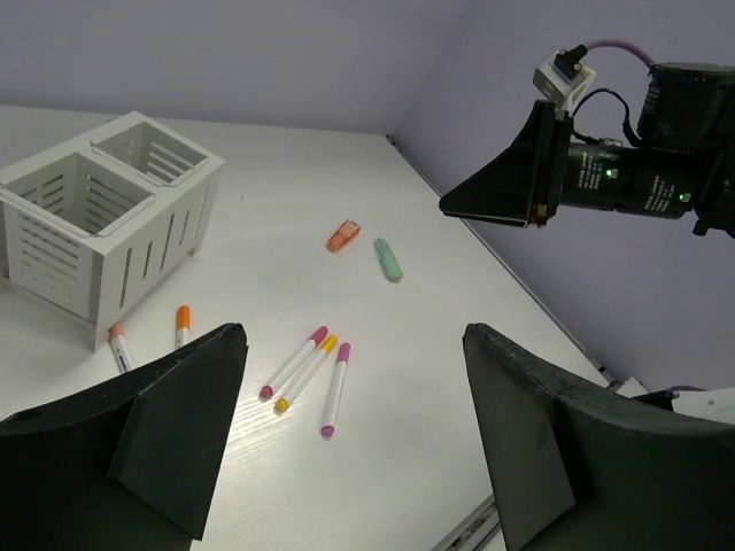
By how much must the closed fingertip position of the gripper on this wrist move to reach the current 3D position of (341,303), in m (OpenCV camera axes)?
(-0.033, 0.013, 0.449)

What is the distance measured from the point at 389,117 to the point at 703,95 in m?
0.76

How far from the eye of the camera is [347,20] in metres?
0.77

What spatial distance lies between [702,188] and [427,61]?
73.5 cm

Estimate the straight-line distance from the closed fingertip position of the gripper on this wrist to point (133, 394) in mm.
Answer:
75

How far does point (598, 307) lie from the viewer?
82.1 cm

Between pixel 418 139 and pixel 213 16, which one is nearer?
pixel 213 16

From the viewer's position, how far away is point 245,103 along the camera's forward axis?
777 millimetres

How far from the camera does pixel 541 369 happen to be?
9.9 cm

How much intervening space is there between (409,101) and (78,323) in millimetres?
830

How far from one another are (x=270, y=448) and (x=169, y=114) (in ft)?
1.84

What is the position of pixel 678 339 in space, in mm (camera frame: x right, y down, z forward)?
(512, 96, 740)

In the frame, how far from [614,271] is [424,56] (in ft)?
1.88

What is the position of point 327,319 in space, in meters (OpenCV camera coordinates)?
(-0.054, 0.048, 0.567)

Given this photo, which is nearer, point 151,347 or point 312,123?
point 151,347

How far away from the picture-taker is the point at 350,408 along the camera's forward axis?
1.624 ft

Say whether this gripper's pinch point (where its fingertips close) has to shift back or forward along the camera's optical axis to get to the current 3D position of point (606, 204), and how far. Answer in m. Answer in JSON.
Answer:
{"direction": "forward", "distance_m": 0.231}

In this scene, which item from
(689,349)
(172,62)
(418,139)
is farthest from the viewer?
(418,139)

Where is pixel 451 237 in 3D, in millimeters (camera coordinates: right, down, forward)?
(154, -85, 857)

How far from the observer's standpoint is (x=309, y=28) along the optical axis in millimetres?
736

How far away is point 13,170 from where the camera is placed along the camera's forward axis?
345mm

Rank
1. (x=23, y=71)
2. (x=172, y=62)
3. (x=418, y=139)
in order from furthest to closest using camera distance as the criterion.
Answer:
(x=418, y=139)
(x=172, y=62)
(x=23, y=71)

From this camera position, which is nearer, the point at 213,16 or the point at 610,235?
the point at 213,16

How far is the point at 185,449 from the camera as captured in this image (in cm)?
10.2

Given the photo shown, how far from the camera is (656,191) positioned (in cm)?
35.7

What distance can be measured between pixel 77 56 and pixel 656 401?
82.3cm

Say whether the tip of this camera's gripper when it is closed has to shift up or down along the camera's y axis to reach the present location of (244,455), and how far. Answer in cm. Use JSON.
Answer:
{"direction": "down", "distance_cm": 14.2}
